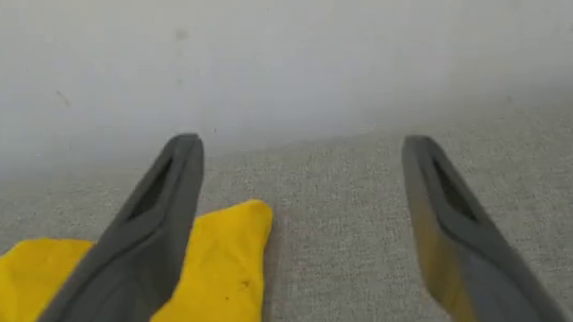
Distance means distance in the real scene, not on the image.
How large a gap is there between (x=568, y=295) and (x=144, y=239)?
24.7 centimetres

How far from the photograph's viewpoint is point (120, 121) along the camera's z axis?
0.481 m

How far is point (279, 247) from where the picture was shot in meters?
0.315

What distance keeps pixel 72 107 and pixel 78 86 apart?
0.028m

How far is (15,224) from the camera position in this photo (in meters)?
0.374

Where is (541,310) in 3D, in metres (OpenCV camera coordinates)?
(0.035, 0.020, 0.073)

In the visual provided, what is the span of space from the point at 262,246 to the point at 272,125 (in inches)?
7.41

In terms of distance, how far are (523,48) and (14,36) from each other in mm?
412

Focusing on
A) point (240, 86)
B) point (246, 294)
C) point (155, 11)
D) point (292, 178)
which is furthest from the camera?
point (240, 86)

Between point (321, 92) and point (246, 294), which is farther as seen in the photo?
point (321, 92)

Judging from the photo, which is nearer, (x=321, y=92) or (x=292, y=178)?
(x=292, y=178)

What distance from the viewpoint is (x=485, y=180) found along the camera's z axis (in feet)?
1.068

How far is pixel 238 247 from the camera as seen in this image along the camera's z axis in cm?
31.5

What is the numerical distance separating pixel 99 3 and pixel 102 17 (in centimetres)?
1.2

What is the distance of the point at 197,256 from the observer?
0.316 m

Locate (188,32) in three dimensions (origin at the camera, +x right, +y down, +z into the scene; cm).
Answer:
(-7.8, -10.1, 40.7)

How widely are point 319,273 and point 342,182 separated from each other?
70 mm

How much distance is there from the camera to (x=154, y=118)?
0.479 metres

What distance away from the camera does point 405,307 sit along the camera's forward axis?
273 mm

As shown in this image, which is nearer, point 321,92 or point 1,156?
point 321,92

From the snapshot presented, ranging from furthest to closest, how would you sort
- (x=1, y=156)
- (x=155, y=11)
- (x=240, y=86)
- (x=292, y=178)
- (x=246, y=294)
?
1. (x=1, y=156)
2. (x=240, y=86)
3. (x=155, y=11)
4. (x=292, y=178)
5. (x=246, y=294)

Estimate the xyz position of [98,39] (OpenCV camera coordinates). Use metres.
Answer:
(-0.151, -0.096, 0.413)

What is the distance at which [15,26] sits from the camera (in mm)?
404
